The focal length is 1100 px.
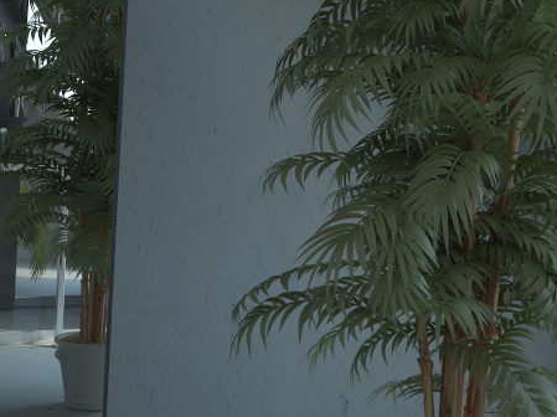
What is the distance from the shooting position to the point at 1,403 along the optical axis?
2966 millimetres

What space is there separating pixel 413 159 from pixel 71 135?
3.44 ft

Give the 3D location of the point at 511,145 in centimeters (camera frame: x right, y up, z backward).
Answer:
(49, 13, -230)

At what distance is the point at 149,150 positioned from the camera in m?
3.10

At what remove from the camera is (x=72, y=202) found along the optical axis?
3013 millimetres

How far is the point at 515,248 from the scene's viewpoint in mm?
2258

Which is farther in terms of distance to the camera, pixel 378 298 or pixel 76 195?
pixel 76 195

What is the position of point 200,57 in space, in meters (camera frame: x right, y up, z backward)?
(-0.22, 0.43, -3.15)

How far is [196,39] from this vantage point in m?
3.14

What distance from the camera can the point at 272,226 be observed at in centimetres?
332

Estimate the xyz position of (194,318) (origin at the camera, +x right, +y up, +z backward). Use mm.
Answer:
(-245, -319, -3217)

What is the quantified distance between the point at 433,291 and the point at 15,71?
4.47ft

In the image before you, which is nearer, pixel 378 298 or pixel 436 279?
pixel 378 298

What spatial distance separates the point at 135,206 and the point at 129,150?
16cm

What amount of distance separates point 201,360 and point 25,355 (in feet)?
1.72

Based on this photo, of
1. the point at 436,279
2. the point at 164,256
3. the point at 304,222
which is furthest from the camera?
the point at 304,222

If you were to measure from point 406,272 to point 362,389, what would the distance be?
1.65 metres

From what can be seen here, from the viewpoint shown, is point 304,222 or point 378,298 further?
point 304,222

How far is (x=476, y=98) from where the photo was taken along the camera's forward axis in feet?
7.31

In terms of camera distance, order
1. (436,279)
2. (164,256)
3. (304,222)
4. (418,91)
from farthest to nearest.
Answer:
(304,222), (164,256), (418,91), (436,279)

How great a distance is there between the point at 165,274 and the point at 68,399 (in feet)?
1.42

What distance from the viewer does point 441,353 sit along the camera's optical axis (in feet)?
7.31

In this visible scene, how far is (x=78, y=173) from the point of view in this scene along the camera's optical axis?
3014mm
